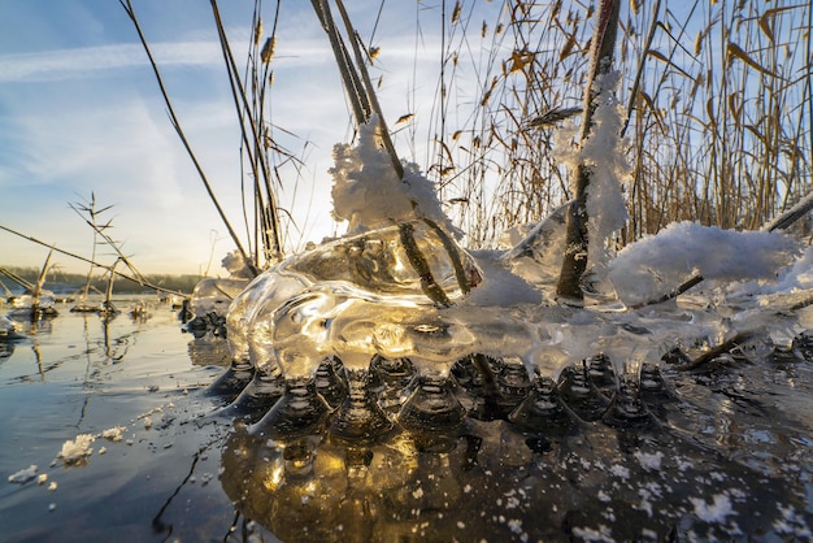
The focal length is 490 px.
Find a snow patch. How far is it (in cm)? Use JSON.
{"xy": [696, 257], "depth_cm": 21.1}
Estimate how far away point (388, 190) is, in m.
0.198
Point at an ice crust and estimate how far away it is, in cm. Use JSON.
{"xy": [491, 291], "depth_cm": 22.0}
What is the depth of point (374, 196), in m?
0.198
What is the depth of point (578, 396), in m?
0.262
